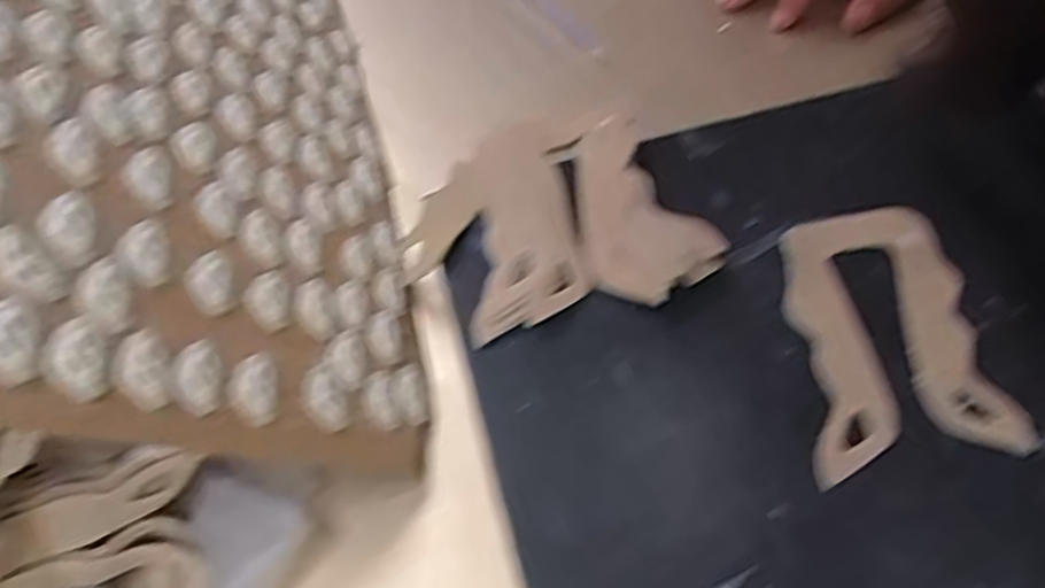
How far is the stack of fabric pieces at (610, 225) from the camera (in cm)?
39.6
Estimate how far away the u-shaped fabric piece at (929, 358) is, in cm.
36.3
